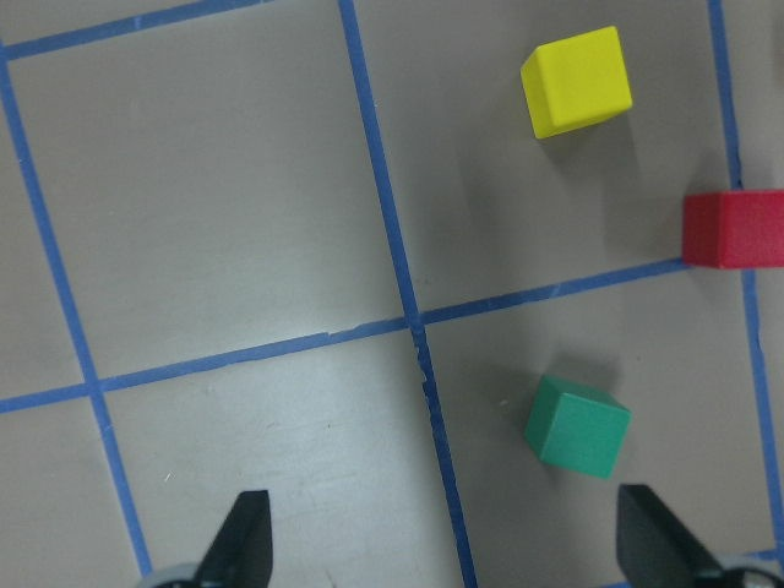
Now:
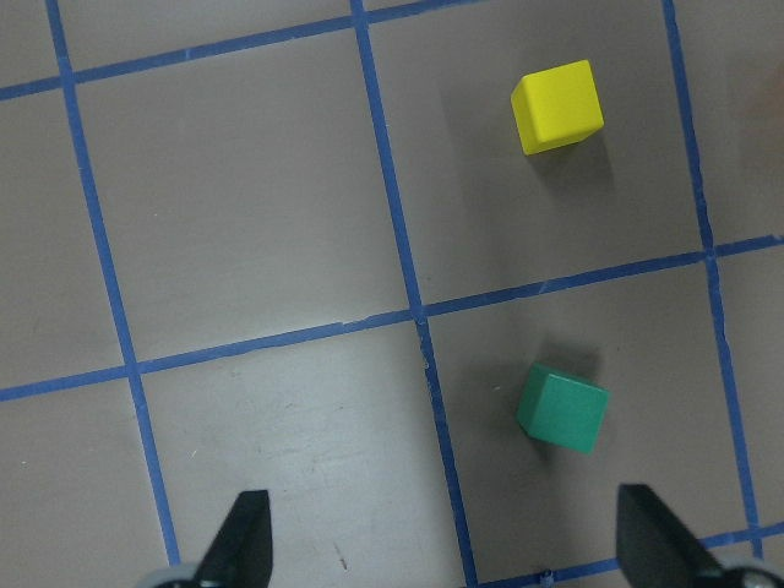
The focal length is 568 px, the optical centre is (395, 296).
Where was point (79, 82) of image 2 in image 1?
[12, 58]
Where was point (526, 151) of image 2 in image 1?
[538, 134]
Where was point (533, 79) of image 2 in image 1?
[549, 50]
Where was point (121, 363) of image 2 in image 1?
[81, 380]
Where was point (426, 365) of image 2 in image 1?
[424, 379]
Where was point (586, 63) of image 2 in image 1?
[612, 29]
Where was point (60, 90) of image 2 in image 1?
out of view
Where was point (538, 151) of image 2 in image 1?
[552, 134]
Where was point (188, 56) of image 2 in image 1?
[137, 26]
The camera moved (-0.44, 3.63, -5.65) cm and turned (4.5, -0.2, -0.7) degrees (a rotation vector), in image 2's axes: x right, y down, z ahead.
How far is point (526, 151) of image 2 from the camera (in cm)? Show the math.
Match in image 1: (538, 134)
Lens distortion: small
Without the rotation = (538, 134) rotated by (-4.5, 0.2, 0.7) degrees = (539, 183)
Disparity in y = 183 − 151 = 32 px
Pixels from centre = 183 − 296 = -113 px
Depth = (focal length × move down − pixels from centre × move ahead) / disparity = (568 × 3.63 − (-113) × (-5.65)) / 32 = (2061.84 − 638.45) / 32 = 1423.39 / 32 = 44.5 cm
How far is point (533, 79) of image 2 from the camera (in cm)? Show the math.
Match in image 1: (549, 50)
Lens distortion: small
Without the rotation = (549, 50) rotated by (-4.5, 0.2, 0.7) degrees = (549, 103)
Disparity in y = 103 − 79 = 24 px
Pixels from centre = 103 − 296 = -193 px
Depth = (focal length × move down − pixels from centre × move ahead) / disparity = (568 × 3.63 − (-193) × (-5.65)) / 24 = (2061.84 − 1090.45) / 24 = 971.39 / 24 = 40.5 cm
